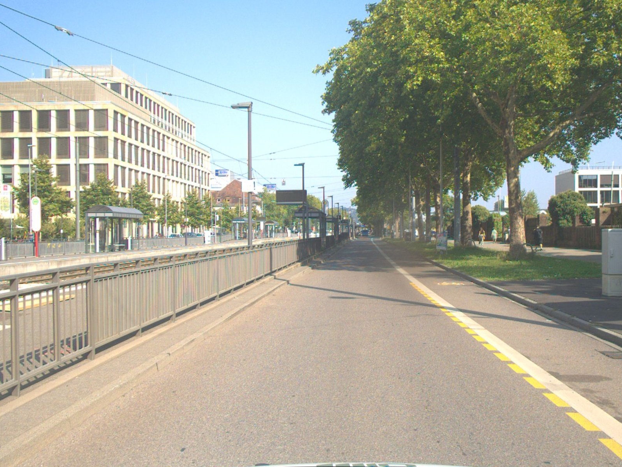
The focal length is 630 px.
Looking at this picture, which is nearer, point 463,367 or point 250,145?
point 463,367

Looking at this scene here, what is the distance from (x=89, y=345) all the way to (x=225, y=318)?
4039 millimetres

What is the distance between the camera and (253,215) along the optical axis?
17003mm

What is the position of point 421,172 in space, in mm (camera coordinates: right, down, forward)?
(10508, -5565, 59347)

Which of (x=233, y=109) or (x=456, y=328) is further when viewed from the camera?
(x=233, y=109)

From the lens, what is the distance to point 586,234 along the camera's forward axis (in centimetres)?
4254

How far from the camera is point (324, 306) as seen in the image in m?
13.6

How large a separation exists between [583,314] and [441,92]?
1145 cm

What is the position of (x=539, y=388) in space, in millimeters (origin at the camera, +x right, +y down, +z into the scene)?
(2350, 1522, 6381)

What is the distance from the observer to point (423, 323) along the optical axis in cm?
1112

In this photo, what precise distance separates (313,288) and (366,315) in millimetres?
5669

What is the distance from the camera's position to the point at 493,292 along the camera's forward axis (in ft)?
57.1

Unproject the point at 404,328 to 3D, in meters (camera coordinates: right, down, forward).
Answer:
(1.57, 1.52, 10.56)

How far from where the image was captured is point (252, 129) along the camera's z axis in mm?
17053

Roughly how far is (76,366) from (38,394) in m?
0.90

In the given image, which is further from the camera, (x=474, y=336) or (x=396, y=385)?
(x=474, y=336)

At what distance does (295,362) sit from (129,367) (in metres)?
1.93

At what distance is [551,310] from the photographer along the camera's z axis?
495 inches

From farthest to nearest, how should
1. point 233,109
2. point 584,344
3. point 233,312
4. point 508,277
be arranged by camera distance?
point 508,277, point 233,109, point 233,312, point 584,344

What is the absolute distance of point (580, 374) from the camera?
7.19 meters

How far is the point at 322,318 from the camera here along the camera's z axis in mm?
11596

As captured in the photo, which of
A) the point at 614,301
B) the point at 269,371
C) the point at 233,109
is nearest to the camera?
the point at 269,371

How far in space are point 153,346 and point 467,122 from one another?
32664 mm
